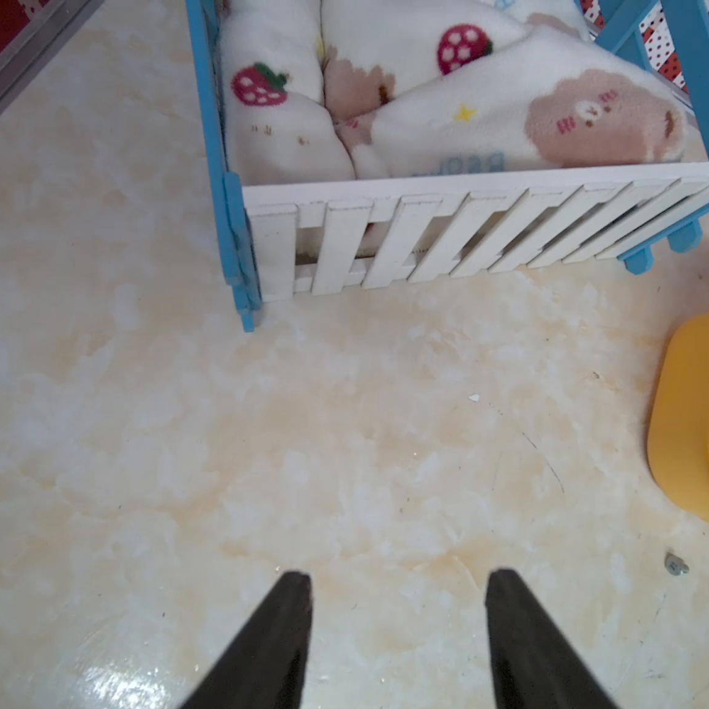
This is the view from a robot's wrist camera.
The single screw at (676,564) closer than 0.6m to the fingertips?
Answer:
yep
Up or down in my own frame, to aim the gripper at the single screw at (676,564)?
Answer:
down
